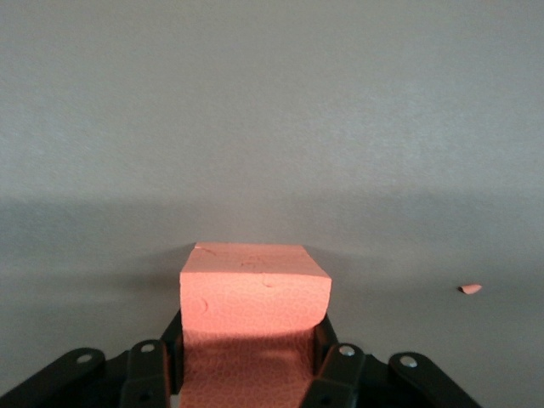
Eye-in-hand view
Camera-to-orange block near (255, 293) range?
(a) 24.8 cm
(b) 6.8 cm
(c) 13.0 cm
(d) 47.4 cm
c
Which of pixel (185, 109) and pixel (308, 358) is at the greater distance from the camera?
(a) pixel (185, 109)
(b) pixel (308, 358)
a
What's the straight distance from the orange block near (255, 293) over to pixel (219, 18)?
(a) 7.2 cm
(b) 14.1 cm
b
